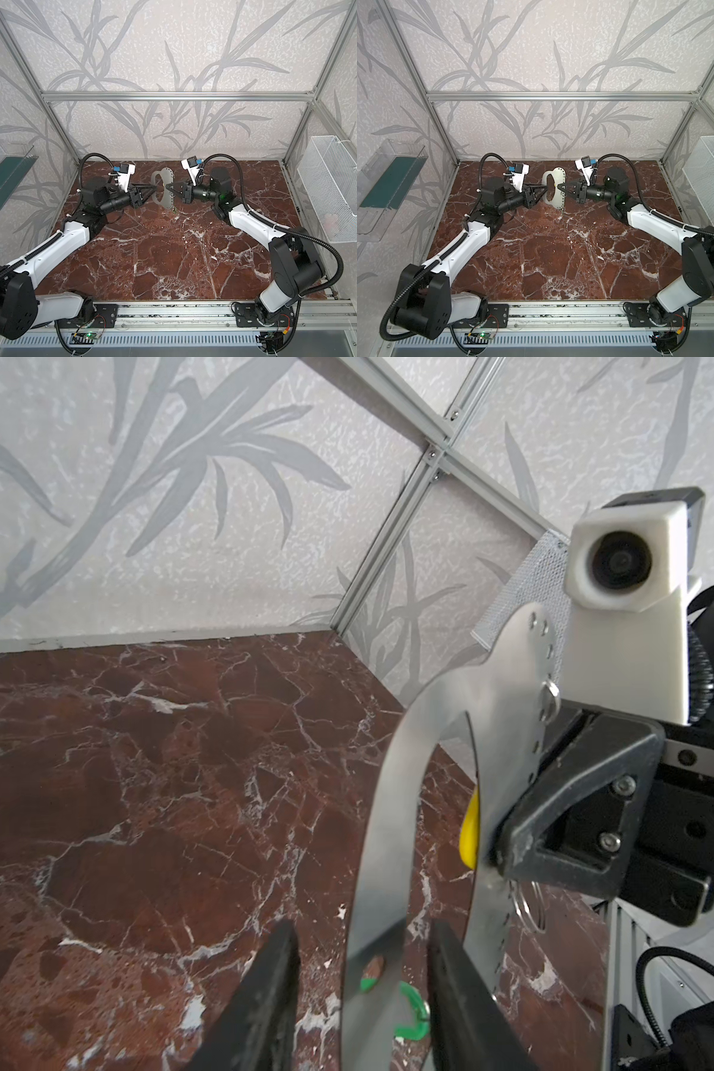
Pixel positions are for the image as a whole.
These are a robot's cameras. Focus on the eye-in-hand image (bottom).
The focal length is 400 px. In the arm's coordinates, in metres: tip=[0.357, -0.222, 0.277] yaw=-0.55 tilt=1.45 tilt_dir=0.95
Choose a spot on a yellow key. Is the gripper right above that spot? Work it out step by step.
Yellow key: at (471, 831)
Going straight down, the gripper lands at: (358, 944)
Gap right in the image ~ 0.029 m
Gap up in the image ~ 0.031 m
Image right, in the arm's axes = (cos(yaw), sin(yaw)) = (cos(-0.55), sin(-0.55)) = (0.853, -0.523)
Image up, in the arm's axes = (-sin(yaw), cos(yaw)) = (0.523, 0.853)
Move = gap right * image right + gap up * image up = 0.029 * (0.853, -0.523) + 0.031 * (0.523, 0.853) = (0.041, 0.011) m
New position = tip + move = (0.357, -0.222) + (0.041, 0.011) = (0.398, -0.211) m
Length of the move = sqrt(0.041**2 + 0.011**2) = 0.042 m
Lined up (within 0.02 m)? 0.042 >= 0.02, so no
